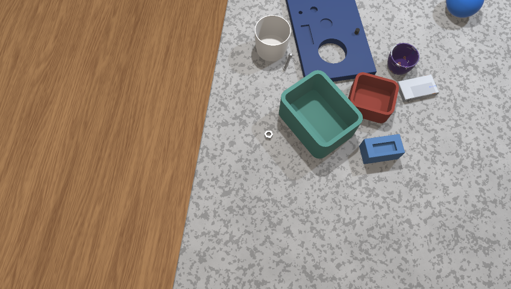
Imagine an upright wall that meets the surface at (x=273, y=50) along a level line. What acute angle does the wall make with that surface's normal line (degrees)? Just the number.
88
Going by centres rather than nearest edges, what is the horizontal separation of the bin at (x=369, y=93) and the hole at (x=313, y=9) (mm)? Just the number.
214
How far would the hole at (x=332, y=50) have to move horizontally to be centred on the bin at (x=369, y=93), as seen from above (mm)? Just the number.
118
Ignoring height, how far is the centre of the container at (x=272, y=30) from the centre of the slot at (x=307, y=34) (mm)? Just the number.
71
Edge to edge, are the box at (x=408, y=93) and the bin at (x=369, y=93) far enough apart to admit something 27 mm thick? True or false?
False.
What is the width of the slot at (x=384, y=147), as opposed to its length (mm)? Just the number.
17
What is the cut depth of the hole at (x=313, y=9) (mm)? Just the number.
6
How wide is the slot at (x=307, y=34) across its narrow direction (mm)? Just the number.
17
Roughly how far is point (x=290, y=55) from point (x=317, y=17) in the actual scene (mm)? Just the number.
96
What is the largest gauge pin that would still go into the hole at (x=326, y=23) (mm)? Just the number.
24
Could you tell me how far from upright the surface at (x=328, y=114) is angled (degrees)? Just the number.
90
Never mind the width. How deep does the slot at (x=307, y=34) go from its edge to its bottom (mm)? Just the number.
4
